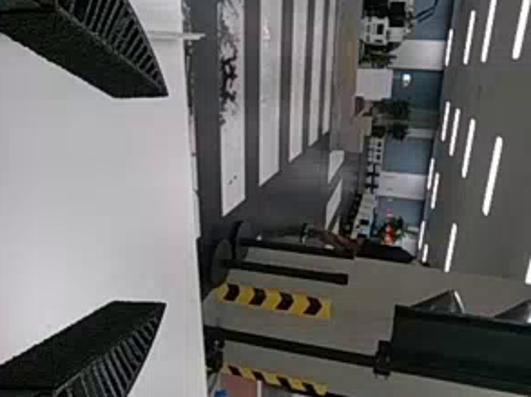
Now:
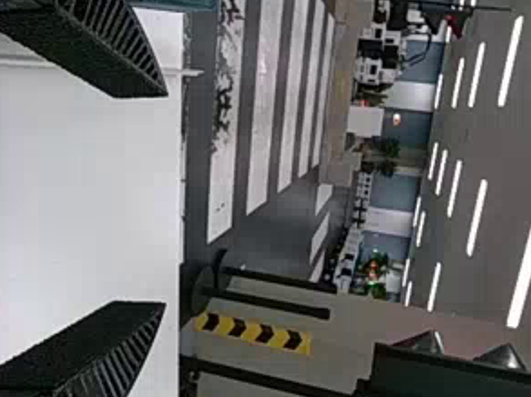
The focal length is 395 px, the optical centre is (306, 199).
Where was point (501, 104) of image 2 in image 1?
[515, 57]
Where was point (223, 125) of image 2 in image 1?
[230, 96]
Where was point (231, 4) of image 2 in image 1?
out of view
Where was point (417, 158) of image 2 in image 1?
[429, 119]
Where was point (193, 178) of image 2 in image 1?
[203, 149]
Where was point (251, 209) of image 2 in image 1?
[263, 180]
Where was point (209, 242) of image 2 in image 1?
[224, 214]
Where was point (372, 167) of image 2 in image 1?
[383, 131]
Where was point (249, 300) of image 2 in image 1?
[267, 269]
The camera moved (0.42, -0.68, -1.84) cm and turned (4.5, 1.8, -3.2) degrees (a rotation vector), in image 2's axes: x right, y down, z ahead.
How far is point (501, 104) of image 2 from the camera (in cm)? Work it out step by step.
Match in image 1: (515, 57)
Lens distortion: small
Corrected for the turn = (515, 57) rotated by (-4.5, -1.8, 3.2) degrees = (501, 104)
Disparity in x = 501 − 501 = 0 px, too small to triangulate
Depth by eye ≈ 595.7 cm
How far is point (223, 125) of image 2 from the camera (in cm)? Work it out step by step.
Match in image 1: (230, 96)
Lens distortion: small
Corrected for the turn = (230, 96) rotated by (-4.5, -1.8, 3.2) degrees = (223, 124)
Disparity in y = 124 − 125 = -1 px, too small to triangulate
Depth by eye ≈ 264.3 cm
